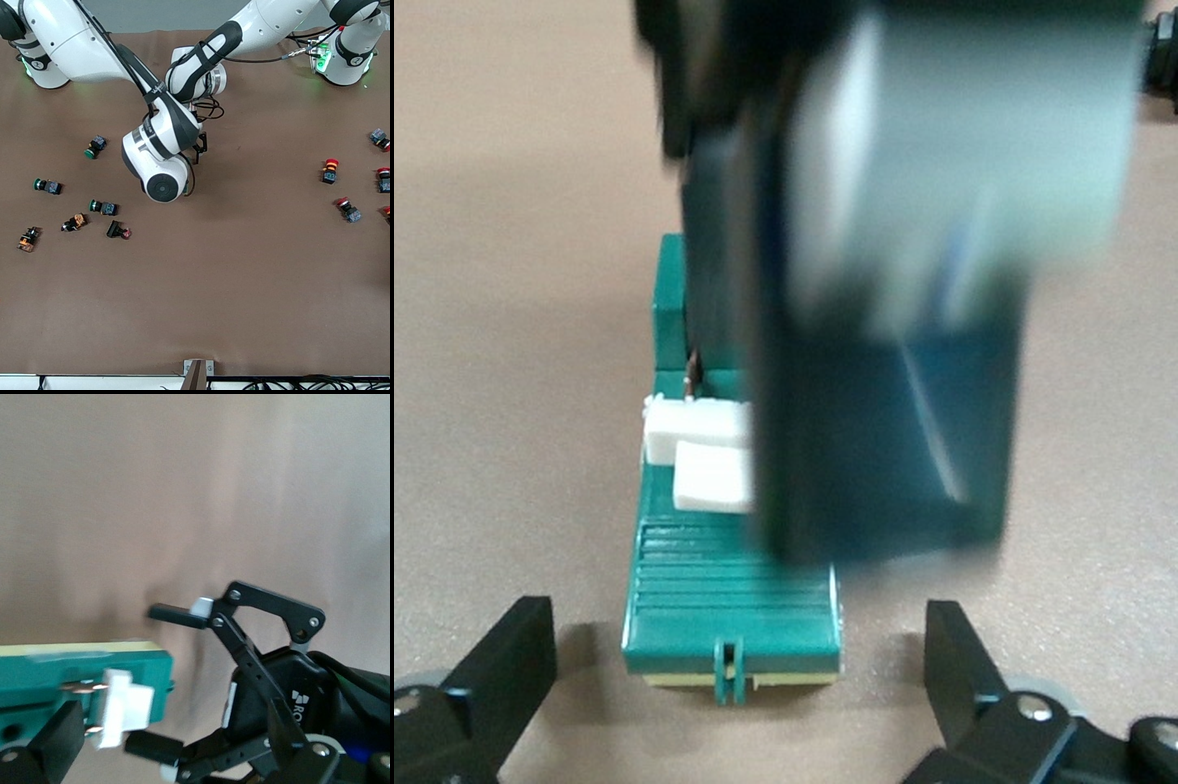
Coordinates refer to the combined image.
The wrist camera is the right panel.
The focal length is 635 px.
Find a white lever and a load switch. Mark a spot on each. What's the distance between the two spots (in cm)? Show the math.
White lever: pixel (700, 456), depth ≈ 12.9 cm
Load switch: pixel (732, 564), depth ≈ 13.0 cm
Difference across the image ≈ 2.3 cm
Depth difference = 13.0 − 12.9 = 0.1 cm
Straight-line distance = √(difference across the image² + depth difference²) = √(2.3² + 0.1²) = 2.3 cm
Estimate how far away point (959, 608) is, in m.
0.14
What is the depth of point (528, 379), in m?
0.20
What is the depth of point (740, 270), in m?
0.08
